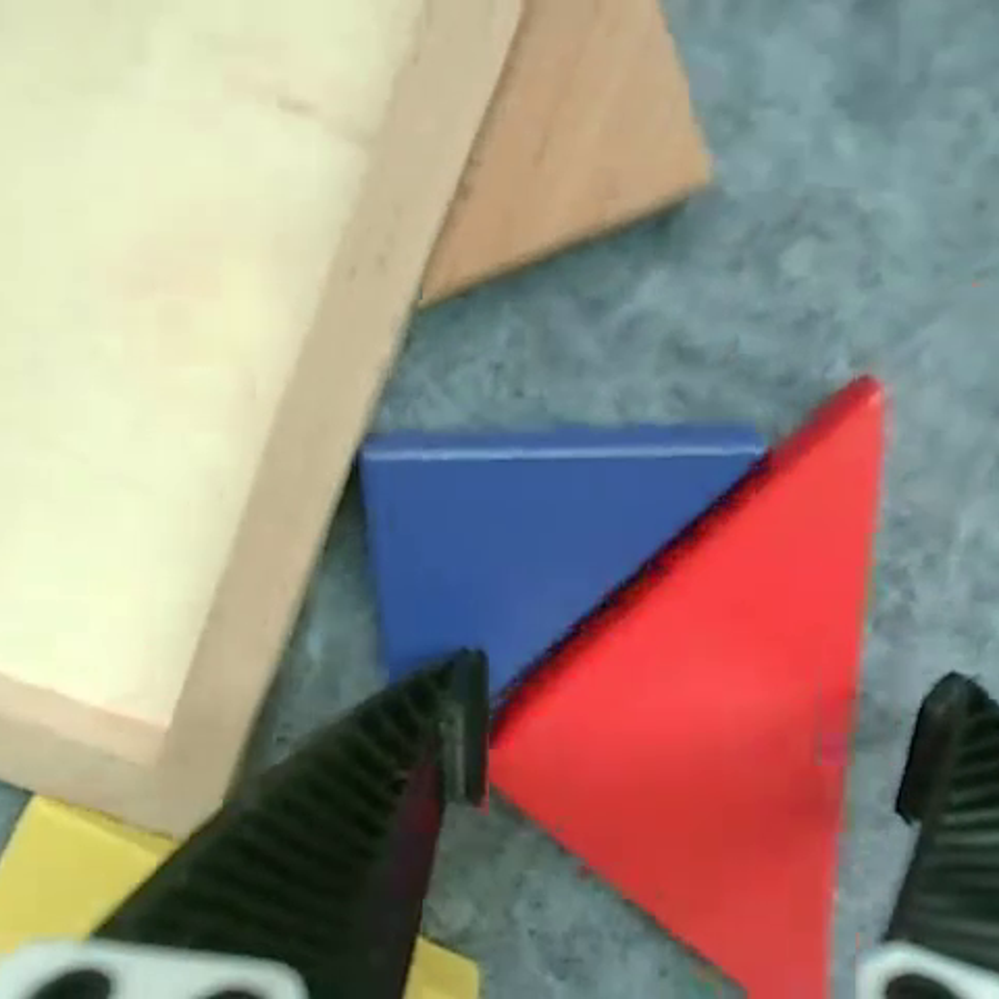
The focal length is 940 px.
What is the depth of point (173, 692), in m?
0.125
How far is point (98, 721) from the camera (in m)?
0.123
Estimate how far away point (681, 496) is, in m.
0.111
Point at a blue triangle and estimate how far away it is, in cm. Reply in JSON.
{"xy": [502, 531], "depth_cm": 11.3}
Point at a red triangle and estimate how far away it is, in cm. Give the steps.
Location: (673, 748)
Edge pixels: (551, 660), (856, 692)
Size in pixels = √((856 − 551)² + (692 − 660)²) = 307 px
Actual size ≈ 3.8 cm
Depth = focal length × actual size / size in pixels = 940 × 3.8 / 307 = 11.6 cm
